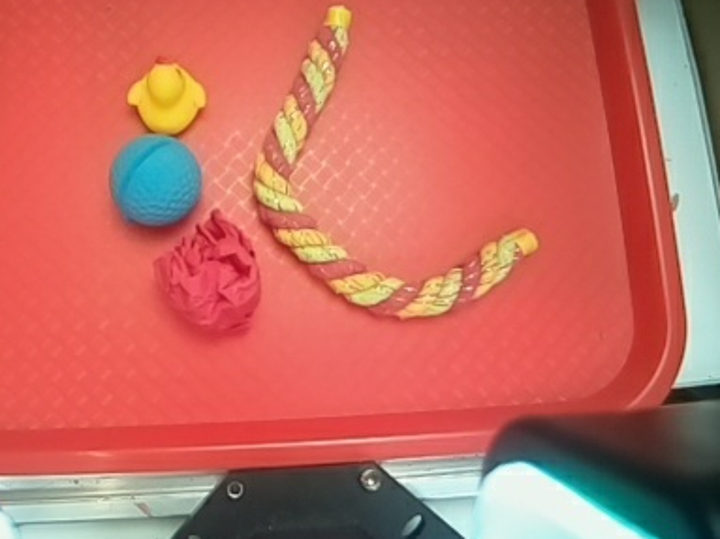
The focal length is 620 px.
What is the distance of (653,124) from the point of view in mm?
315

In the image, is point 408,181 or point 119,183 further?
point 408,181

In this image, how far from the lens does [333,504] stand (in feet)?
0.866

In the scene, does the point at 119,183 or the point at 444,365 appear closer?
the point at 119,183

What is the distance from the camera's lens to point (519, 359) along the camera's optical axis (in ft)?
0.993

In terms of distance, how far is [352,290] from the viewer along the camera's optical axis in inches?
11.18

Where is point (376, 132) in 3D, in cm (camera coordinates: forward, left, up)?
(30.3, -0.9, 6.6)

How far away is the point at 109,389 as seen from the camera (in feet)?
0.886

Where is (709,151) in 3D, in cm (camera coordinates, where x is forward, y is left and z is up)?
(33.6, -17.9, 6.0)

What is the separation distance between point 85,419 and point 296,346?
10.2 cm

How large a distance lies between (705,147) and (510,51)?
113 mm

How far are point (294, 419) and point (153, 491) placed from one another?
0.235ft

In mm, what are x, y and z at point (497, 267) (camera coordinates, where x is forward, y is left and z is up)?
(295, -62, 1)

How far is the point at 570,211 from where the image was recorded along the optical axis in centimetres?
31.6

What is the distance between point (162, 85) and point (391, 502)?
0.685 feet

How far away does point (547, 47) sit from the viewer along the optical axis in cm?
32.4

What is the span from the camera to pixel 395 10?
31.2cm

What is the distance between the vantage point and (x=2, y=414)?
0.854 feet

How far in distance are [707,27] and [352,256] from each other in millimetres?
218

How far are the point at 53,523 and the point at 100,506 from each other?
23 millimetres
